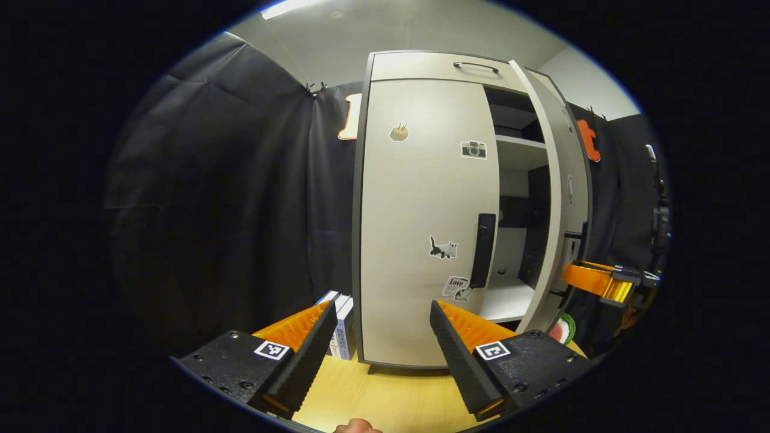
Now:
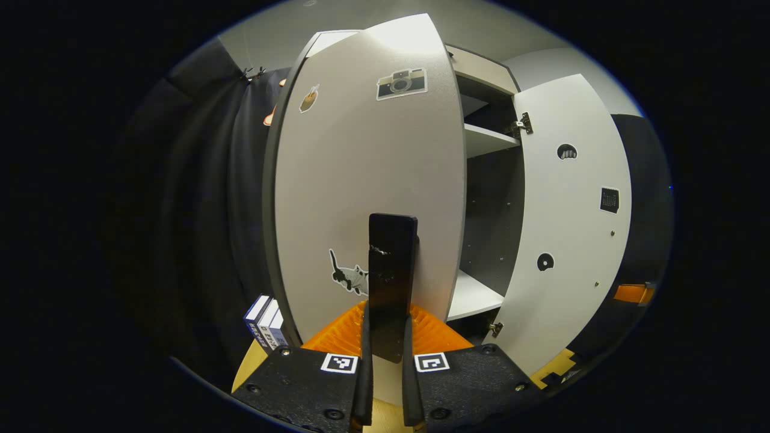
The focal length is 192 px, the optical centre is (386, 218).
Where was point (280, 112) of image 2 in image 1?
[362, 136]
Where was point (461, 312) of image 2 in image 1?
[508, 315]
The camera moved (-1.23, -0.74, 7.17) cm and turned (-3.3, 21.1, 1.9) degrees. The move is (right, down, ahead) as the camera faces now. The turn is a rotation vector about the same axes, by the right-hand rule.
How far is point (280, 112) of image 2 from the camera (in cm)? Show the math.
In image 1: (362, 136)
Lens distortion: too large to triangulate
Estimated depth ≈ 21.6 cm
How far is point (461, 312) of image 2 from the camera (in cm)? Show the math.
In image 1: (508, 315)
Lens distortion: too large to triangulate
Estimated depth ≈ 37.3 cm
